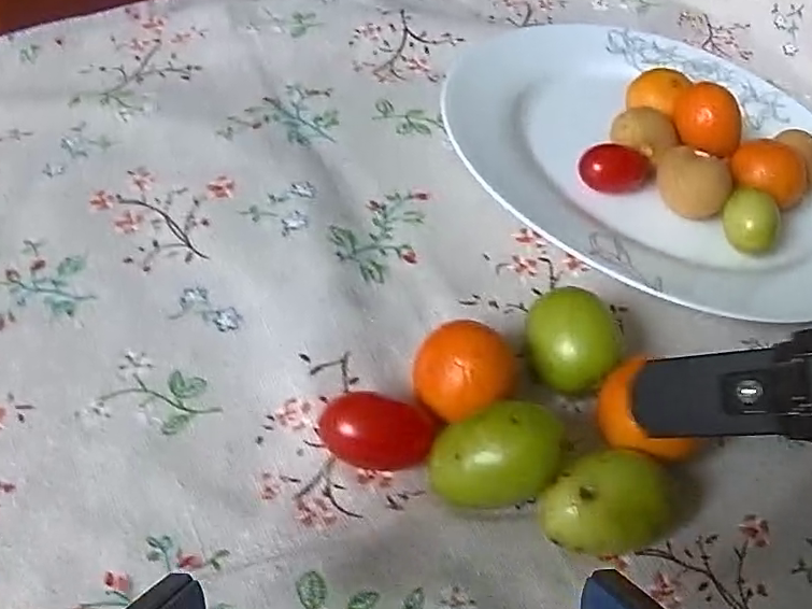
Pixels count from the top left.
What would a ruler say the red cherry tomato located at (368, 429) is, lengthwise? Measure in mm.
~30mm.
How much distance separates the camera from the white plate located at (535, 95)? Measure in mm.
~339mm.
Measure the width of the red cherry tomato located at (368, 429) from the image. Measure in mm.
~20mm.
Could you check which is nearer to the camera, the brown round fruit located at (696, 186) or the red cherry tomato located at (368, 429)?
The red cherry tomato.
What's the range from the camera to the floral cloth located at (27, 317)? Measure in mm.
~244mm.
